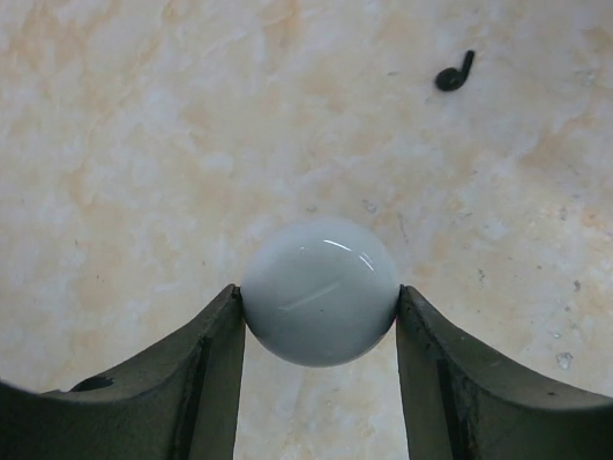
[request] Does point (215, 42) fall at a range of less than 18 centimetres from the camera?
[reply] no
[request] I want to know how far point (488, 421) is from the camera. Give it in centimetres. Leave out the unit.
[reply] 6.8
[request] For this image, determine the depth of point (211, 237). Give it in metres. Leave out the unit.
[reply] 0.312
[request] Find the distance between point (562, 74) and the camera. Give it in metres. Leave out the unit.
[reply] 0.276
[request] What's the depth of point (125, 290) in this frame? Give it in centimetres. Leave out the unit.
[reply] 32.2
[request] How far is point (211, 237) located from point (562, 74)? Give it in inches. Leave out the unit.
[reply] 9.8
